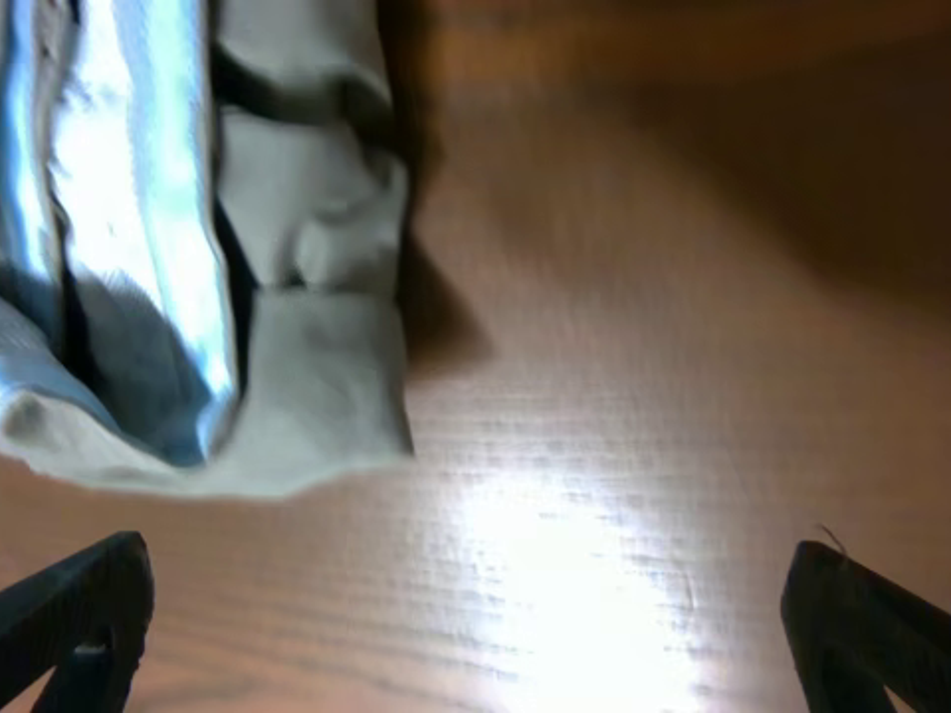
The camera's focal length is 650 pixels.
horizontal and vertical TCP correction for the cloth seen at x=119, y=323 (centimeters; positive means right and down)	-9, -1
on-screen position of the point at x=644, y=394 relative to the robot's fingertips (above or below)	above
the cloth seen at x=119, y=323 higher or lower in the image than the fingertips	higher
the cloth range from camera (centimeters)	17
